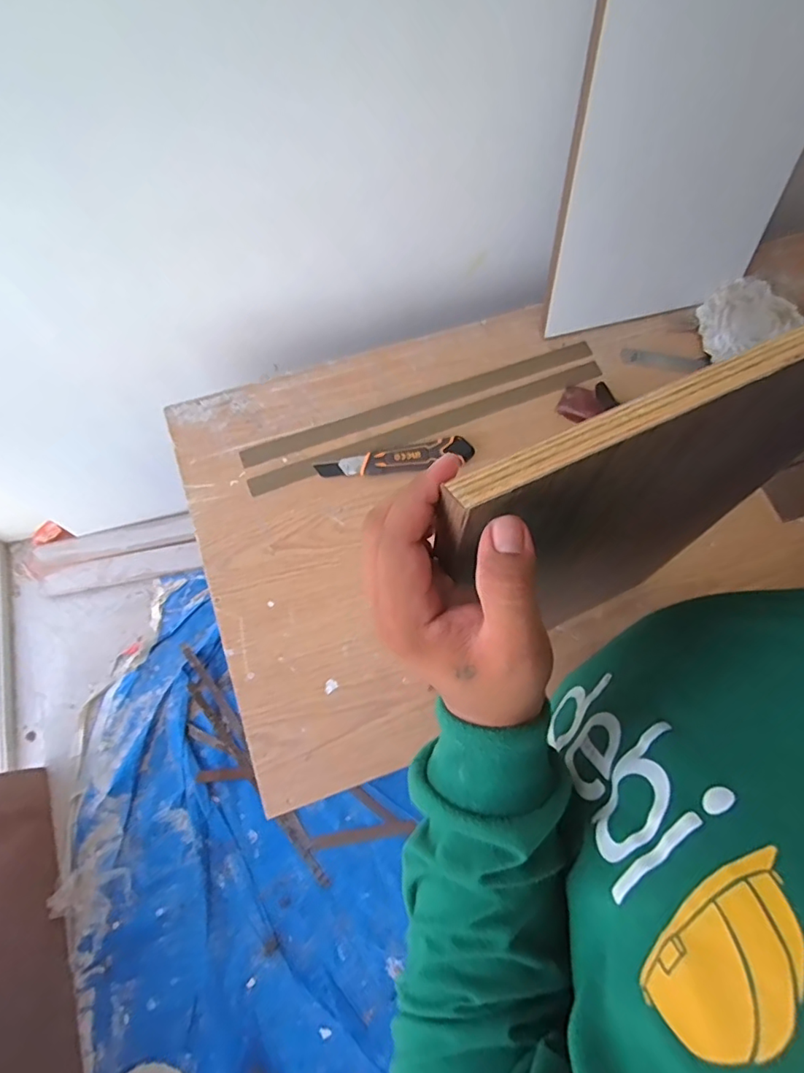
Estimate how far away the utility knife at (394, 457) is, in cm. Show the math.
Edge pixels: (319, 476), (473, 447)
True span across the view ≈ 22.8 cm
Span in pixels = √((473 − 319)² + (476 − 447)²) = 157 px
Focal length ≈ 550 px
Depth = focal length × true span ÷ span in pixels = 550 × 22.8 ÷ 157 = 79.9 cm
